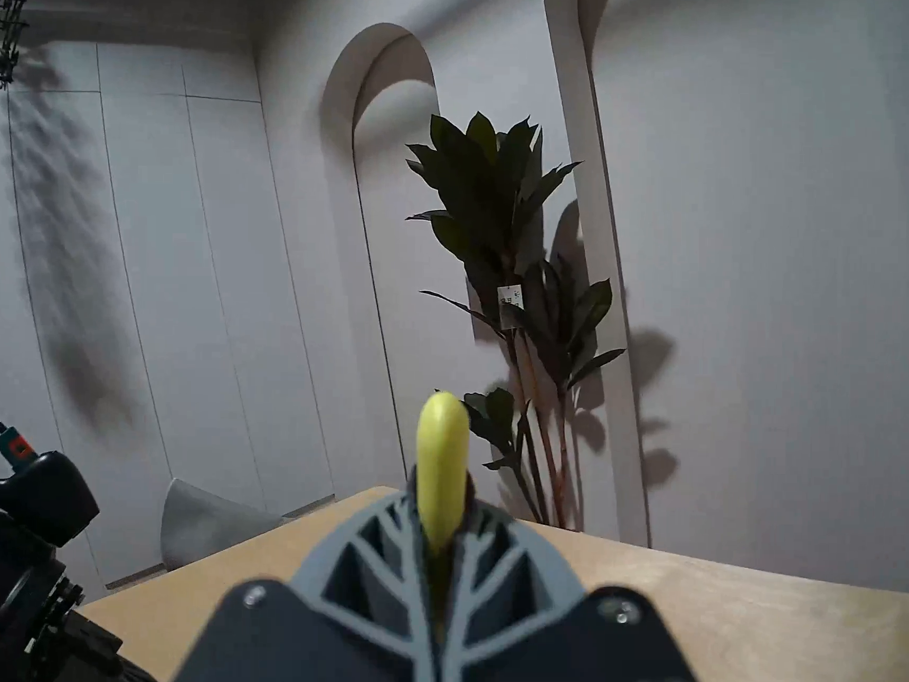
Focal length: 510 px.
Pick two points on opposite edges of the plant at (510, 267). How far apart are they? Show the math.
Real size ≈ 115.1 cm
Endpoints: (471, 121), (570, 487)
Size in the image = √((570 − 471)² + (487 − 121)²) = 379 px
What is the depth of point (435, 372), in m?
2.282
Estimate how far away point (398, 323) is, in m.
2.434
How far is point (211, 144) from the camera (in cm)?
240.5
